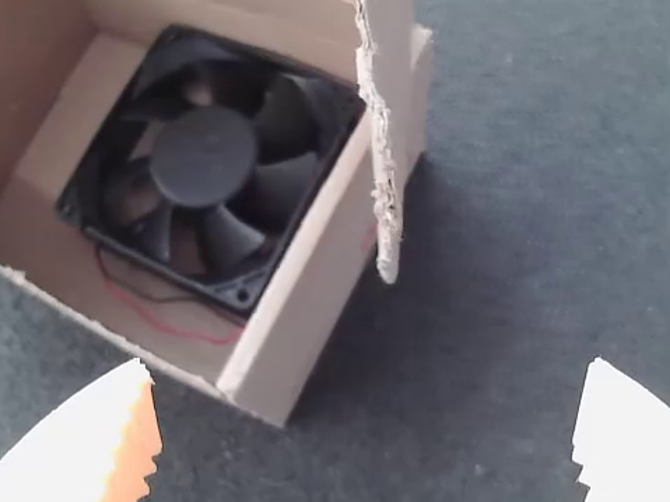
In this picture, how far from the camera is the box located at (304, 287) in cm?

21.9

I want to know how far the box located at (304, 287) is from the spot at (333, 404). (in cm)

8.1

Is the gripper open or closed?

The gripper is open, with a wide gap between its two fingers.

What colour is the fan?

The fan is black.

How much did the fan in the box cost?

I can't tell the fan's price from the photo.

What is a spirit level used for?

A spirit level is used to check whether a surface is perfectly horizontal or vertical.

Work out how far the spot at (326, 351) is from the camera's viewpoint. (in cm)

29.1

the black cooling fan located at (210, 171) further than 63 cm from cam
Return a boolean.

false

